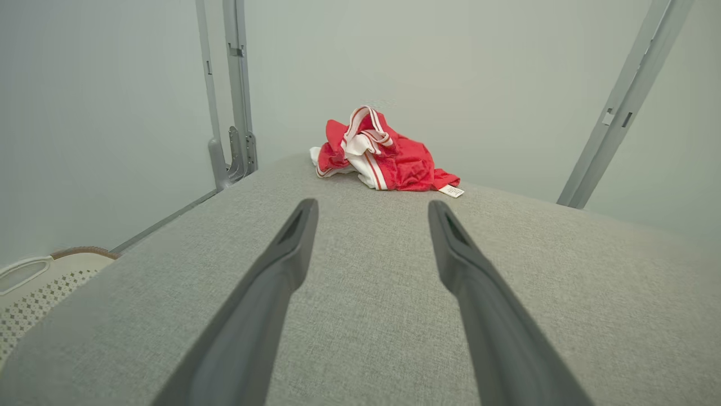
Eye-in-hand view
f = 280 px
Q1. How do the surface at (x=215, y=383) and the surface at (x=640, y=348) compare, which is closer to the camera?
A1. the surface at (x=215, y=383)

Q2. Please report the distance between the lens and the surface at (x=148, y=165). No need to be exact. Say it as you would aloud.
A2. sixty-five centimetres

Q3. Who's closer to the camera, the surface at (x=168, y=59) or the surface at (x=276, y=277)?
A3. the surface at (x=276, y=277)

